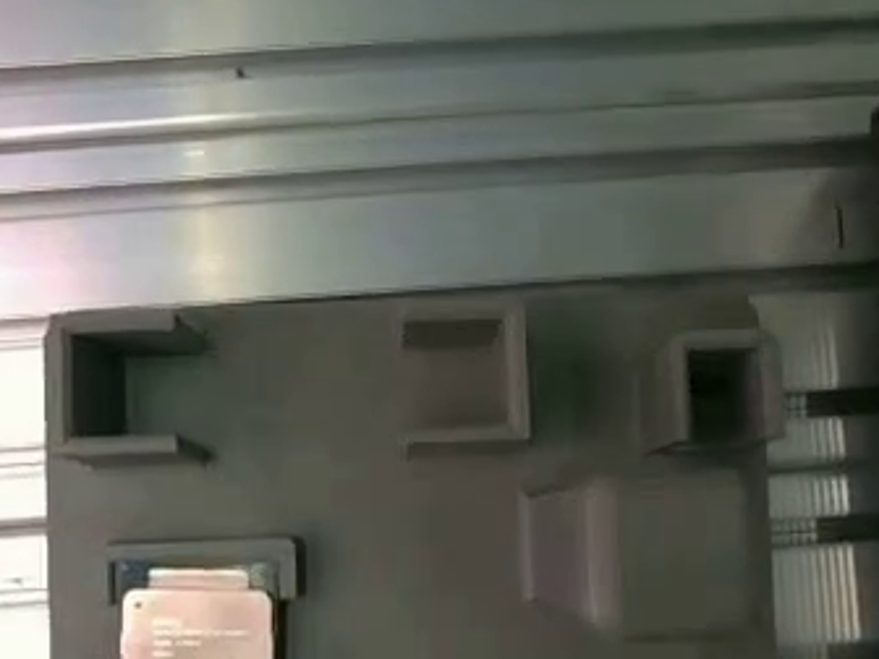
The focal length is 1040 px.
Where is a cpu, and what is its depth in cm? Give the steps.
Location: (197, 655)
Opposite edges: (121, 655), (273, 655)
Apparent size = 273 - 121 = 152 px
Physical size ≈ 4.3 cm
Distance from the camera = focal length * physical size / apparent size = 1040 * 4.3 / 152 = 29.4 cm
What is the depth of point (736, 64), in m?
0.329
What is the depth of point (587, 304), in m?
0.318
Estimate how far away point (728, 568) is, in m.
0.174
